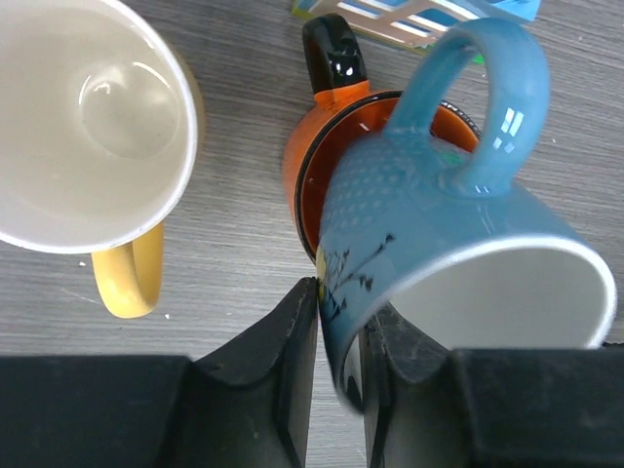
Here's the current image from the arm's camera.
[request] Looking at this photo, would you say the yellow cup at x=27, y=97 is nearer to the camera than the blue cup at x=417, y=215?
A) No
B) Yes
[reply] A
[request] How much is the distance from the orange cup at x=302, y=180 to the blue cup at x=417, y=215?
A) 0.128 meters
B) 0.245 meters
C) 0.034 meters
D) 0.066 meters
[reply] D
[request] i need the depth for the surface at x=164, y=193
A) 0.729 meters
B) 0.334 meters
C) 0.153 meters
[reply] C
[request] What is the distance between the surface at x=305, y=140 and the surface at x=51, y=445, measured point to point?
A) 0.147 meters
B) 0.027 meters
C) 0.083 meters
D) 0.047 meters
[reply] A
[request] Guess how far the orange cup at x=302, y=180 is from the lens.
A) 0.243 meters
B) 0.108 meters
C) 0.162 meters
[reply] C
